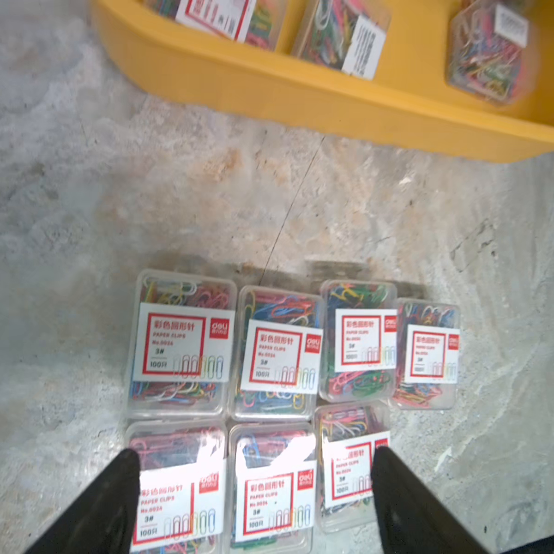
Q1. Work out how much the end effector should move sideways and vertically to point at the yellow tray at x=406, y=110. (Unit: metres) Format: JSON Count right and down as positive.
A1. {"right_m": 0.072, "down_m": -0.090}

Q2. Forward gap along the approach axis between gripper tips and the yellow tray at x=406, y=110 (metres)? Format: JSON
A2. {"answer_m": 0.104}

